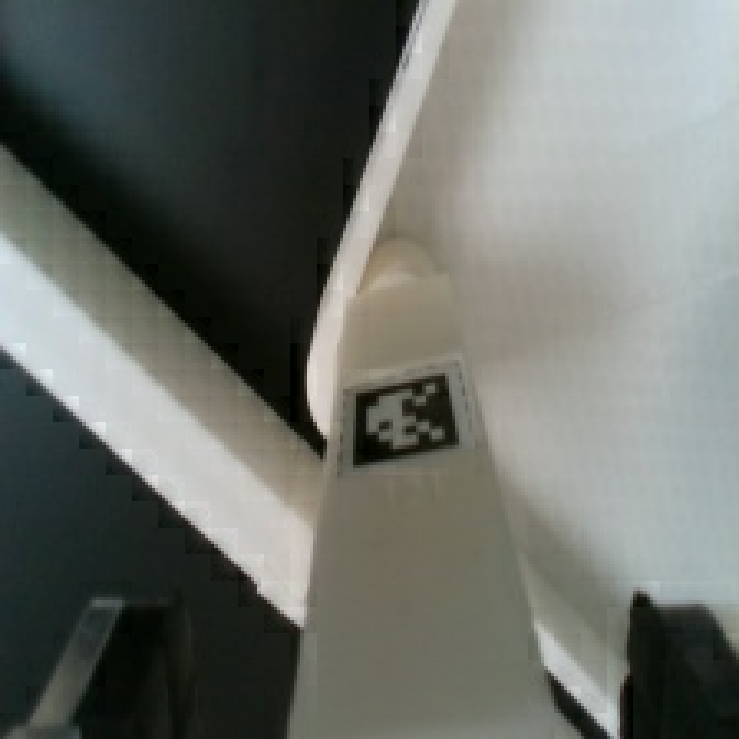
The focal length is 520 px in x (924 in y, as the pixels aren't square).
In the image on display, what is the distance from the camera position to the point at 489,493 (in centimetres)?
8.9

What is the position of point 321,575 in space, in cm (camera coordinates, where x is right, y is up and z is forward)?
(-0.8, -1.8, 8.0)

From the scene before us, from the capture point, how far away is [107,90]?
0.575 feet

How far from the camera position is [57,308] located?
161 mm

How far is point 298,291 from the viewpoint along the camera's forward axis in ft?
0.615

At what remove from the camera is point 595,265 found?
18.1cm

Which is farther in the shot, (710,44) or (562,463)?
(562,463)

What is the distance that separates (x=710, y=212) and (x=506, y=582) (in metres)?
0.145

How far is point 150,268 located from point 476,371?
0.119 m

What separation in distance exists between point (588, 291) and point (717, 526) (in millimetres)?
77

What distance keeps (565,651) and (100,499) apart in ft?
0.588

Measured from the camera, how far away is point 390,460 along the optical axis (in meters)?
0.098

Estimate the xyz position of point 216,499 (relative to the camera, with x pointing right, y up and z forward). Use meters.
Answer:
(-0.053, -0.026, 0.174)

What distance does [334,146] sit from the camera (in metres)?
0.177

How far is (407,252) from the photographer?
0.173 m

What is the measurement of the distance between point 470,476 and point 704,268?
5.28 inches

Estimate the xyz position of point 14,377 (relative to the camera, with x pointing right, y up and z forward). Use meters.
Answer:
(-0.136, -0.003, 0.197)

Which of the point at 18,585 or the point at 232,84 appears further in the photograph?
the point at 18,585

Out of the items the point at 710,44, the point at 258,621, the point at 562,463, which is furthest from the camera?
the point at 258,621

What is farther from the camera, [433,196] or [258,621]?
[258,621]

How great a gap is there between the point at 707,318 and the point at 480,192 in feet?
0.278

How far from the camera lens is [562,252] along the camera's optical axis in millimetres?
181

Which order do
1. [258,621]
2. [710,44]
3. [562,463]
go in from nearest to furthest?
[710,44] < [562,463] < [258,621]
